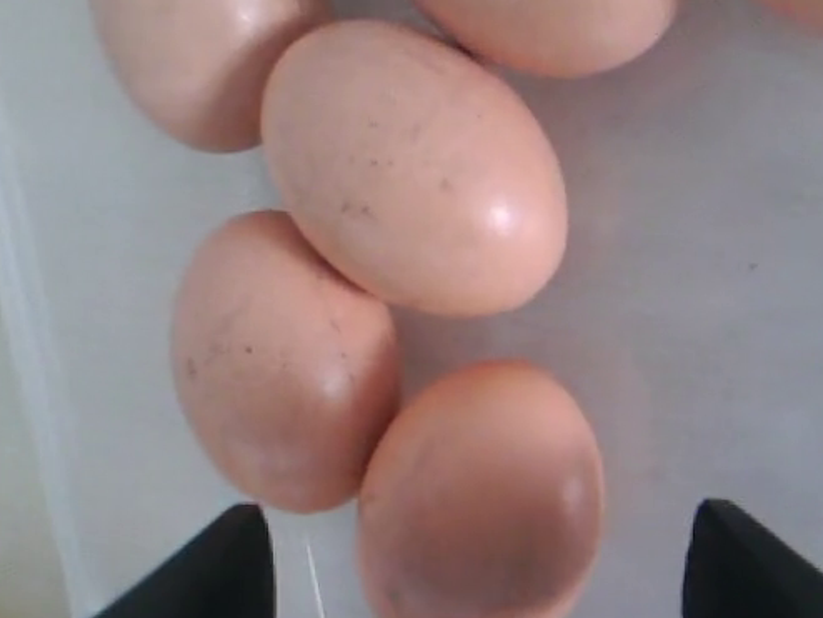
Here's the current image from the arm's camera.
**Question:** I need to center on the neighbour at pixel (280, 360). Shift left or right?
a: right
b: left
**Answer:** b: left

**Question:** I need to center on the box at pixel (815, 309). Shift left or right?
a: left
b: right
**Answer:** b: right

**Question:** wrist camera vertical offset from the tool axis to the neighbour at pixel (280, 360)
**Answer:** 0.02 m up

**Question:** Would the hand remain short of the box at pixel (815, 309) following a 0.055 m forward move along its axis?
a: No
b: Yes
**Answer:** a: No

**Question:** How far forward along the gripper's pointing direction does the neighbour at pixel (280, 360) sit relative to the gripper's fingertips?
a: 0.07 m
b: 0.03 m
**Answer:** b: 0.03 m

